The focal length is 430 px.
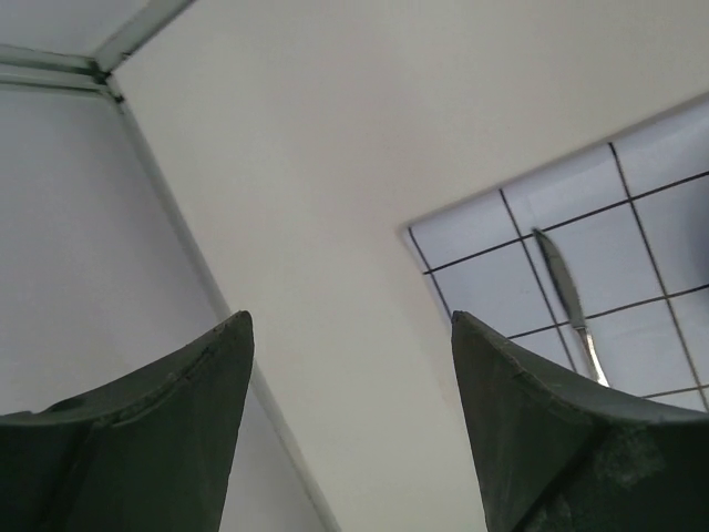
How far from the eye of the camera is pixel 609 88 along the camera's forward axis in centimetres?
30.8

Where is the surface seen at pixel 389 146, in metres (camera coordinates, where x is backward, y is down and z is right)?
(-0.377, -0.105, 0.028)

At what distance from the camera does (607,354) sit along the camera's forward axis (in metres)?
0.361

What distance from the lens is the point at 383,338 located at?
1.421 ft

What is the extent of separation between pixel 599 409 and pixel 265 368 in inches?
18.43

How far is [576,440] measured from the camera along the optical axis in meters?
0.065

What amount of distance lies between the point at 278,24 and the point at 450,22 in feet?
0.504

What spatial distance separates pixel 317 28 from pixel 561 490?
0.394 metres

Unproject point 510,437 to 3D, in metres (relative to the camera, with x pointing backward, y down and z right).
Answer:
(-0.094, 0.037, 0.033)

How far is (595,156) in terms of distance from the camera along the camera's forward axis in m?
0.323

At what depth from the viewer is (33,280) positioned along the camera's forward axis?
389 millimetres

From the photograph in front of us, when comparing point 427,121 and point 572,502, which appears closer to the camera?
point 572,502

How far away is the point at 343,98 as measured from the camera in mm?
379

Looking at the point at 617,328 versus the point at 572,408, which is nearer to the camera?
the point at 572,408

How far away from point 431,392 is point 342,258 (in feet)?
0.528

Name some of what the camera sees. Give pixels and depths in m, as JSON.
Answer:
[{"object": "knife", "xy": [571, 309], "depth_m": 0.361}]

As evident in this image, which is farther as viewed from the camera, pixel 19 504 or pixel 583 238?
pixel 583 238

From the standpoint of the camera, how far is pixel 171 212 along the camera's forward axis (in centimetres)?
52.6
